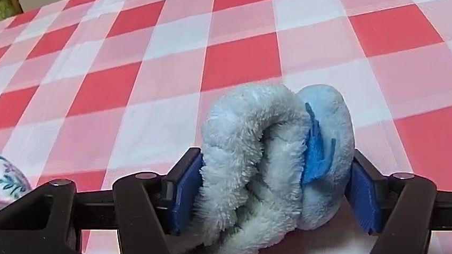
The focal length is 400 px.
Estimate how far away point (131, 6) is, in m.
0.376
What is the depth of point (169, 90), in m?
0.248
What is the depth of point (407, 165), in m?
0.166
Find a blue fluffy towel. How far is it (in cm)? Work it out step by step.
Pixel: (279, 149)
Edge pixels: (204, 161), (344, 189)
Apparent size = √((344 - 204)² + (189 - 161)²) = 143 px
Physical size ≈ 4.4 cm
Depth = focal length × physical size / apparent size = 400 × 4.4 / 143 = 12.3 cm
